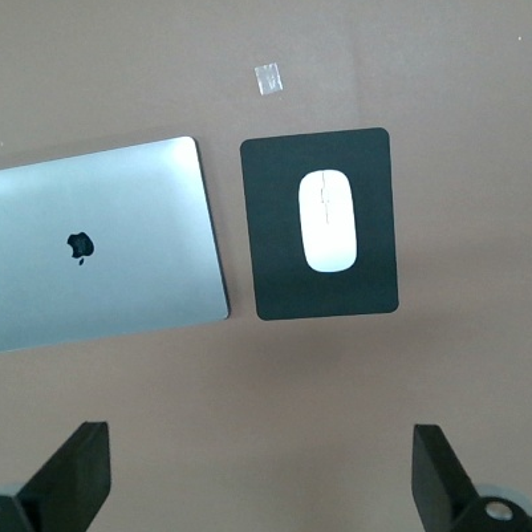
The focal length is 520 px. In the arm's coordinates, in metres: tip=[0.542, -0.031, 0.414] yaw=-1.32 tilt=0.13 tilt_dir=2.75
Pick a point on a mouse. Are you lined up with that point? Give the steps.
Mouse: pixel (327, 215)
Where the gripper would land: (314, 225)
Offset right in the picture: about 0.013 m
Offset up in the picture: about 0.011 m
Picture right, in the arm's axes = (cos(yaw), sin(yaw)) = (cos(-1.32), sin(-1.32)) = (0.248, -0.969)
Picture up, in the arm's axes = (-sin(yaw), cos(yaw)) = (0.969, 0.248)
Move = offset right * picture right + offset up * picture up = 0.013 * (0.248, -0.969) + 0.011 * (0.969, 0.248) = (0.014, -0.010) m
Target = tip + move = (0.542, -0.031) + (0.014, -0.010) = (0.556, -0.041) m
Distance to move = sqrt(0.014^2 + (-0.010)^2) = 0.017 m
Lined up (within 0.02 m)? 0.017 < 0.02, so yes
